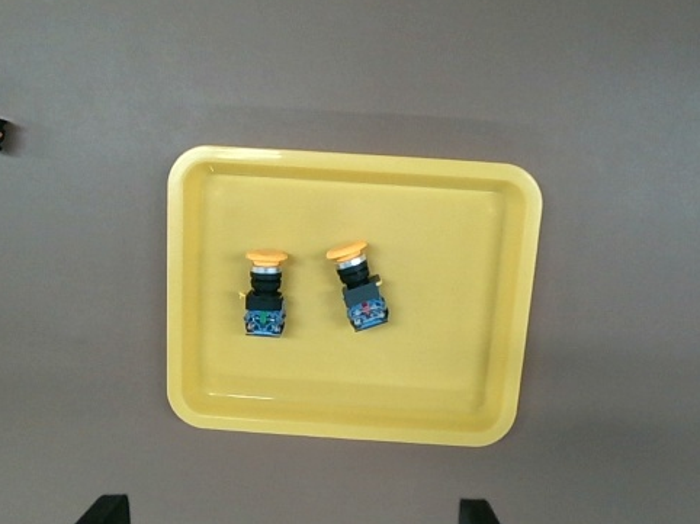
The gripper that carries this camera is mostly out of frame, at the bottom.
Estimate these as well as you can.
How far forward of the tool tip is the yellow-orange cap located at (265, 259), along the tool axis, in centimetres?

Looks like 35.4 centimetres.

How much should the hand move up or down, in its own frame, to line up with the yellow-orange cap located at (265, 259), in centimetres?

The gripper should go 6.4 centimetres up.

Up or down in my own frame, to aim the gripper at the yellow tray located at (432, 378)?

The gripper should go down.

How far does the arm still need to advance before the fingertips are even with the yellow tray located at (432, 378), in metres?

0.386 metres more.

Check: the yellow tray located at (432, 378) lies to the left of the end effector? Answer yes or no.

No

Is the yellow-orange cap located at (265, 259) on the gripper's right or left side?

The yellow-orange cap located at (265, 259)? left.

